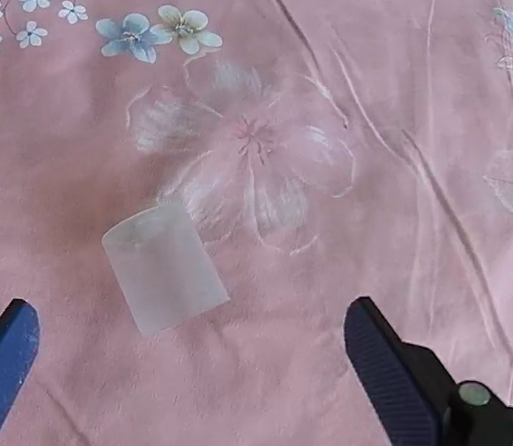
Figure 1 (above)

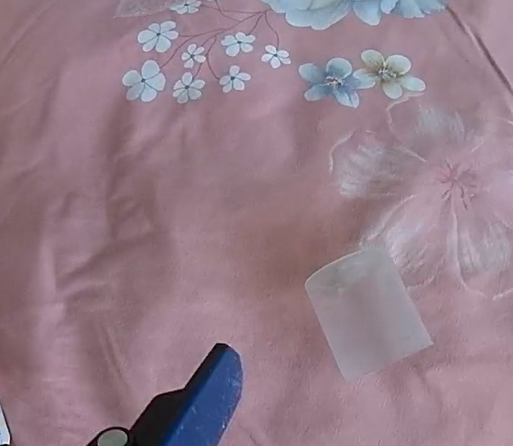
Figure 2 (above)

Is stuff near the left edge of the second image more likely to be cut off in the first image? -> Yes.
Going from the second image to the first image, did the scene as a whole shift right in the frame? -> No.
